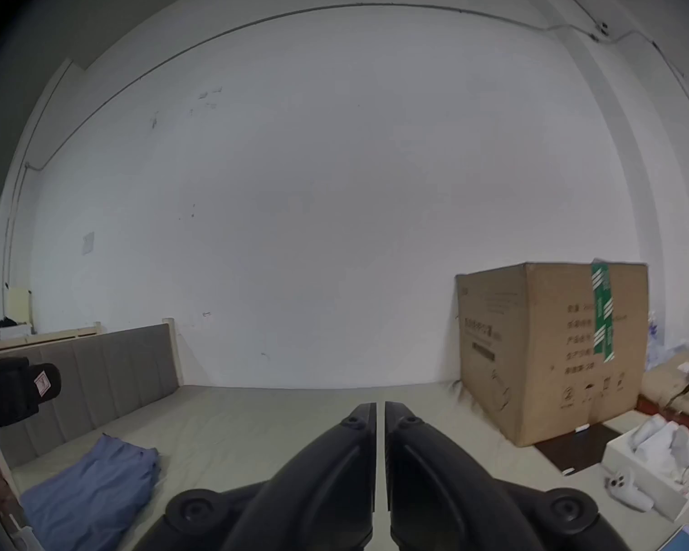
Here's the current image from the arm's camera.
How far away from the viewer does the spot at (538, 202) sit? Maybe 1.038 meters.
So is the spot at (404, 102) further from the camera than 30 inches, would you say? yes
